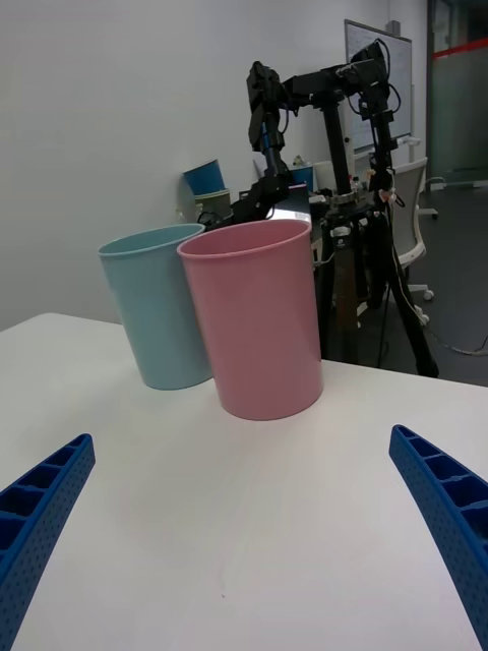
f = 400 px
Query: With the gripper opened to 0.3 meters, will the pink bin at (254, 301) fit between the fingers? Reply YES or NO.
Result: YES.
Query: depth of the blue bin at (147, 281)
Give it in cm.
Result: 54.2
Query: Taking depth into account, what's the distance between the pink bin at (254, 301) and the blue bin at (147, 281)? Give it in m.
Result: 0.179
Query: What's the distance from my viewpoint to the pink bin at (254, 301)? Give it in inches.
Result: 17.2
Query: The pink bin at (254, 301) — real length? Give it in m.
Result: 0.265
